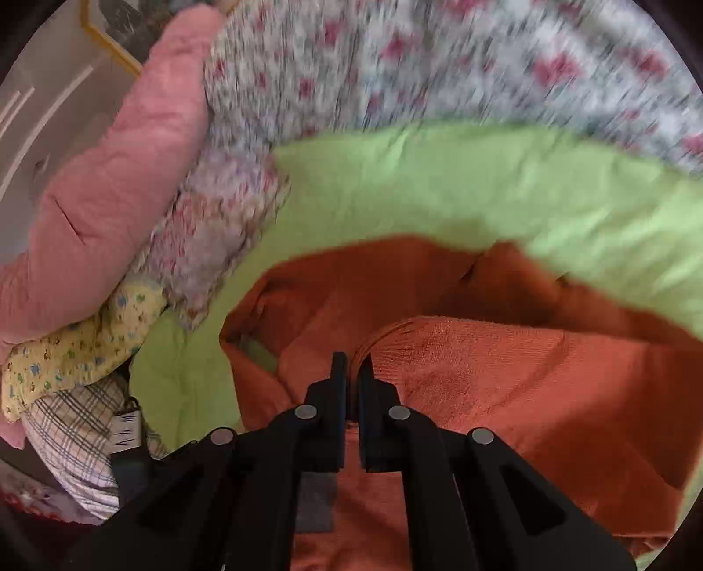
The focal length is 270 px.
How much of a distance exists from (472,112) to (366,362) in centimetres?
27.5

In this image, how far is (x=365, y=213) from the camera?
37.9cm

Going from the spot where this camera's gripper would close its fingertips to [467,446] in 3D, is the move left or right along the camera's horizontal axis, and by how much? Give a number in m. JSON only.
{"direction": "right", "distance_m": 0.033}

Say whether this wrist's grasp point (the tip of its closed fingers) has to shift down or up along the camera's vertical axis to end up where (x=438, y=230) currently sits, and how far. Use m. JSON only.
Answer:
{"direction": "up", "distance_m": 0.108}

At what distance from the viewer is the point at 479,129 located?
245 mm

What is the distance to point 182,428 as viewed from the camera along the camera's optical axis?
0.408 m

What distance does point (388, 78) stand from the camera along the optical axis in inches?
9.87

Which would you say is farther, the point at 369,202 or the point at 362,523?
the point at 369,202

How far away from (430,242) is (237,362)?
28.4 cm

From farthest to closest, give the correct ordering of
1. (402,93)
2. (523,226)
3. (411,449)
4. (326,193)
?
(326,193), (402,93), (523,226), (411,449)

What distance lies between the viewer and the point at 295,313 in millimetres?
365

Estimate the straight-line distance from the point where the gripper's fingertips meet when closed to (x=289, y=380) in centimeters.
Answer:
20.0

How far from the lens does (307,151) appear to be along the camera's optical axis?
44.2 cm

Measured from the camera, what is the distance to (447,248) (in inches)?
11.48

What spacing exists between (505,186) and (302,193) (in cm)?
34.2

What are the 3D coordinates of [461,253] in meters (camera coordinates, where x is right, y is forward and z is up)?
(0.123, 0.277, 0.041)

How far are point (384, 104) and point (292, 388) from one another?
37.6 cm

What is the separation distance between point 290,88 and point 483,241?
1.184ft

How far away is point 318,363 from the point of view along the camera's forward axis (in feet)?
0.977

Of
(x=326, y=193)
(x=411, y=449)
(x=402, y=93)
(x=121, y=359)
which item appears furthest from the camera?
(x=121, y=359)

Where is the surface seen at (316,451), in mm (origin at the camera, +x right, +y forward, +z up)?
(-9, 68, -46)

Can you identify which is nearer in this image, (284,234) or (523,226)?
(523,226)

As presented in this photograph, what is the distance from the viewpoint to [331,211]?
421mm

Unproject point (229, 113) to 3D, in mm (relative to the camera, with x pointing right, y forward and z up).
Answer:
(-255, 449, 381)

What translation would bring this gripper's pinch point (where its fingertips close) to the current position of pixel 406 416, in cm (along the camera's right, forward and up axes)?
(1.7, -5.3, -0.2)

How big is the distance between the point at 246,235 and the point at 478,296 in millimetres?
484

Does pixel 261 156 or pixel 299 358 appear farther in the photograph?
pixel 261 156
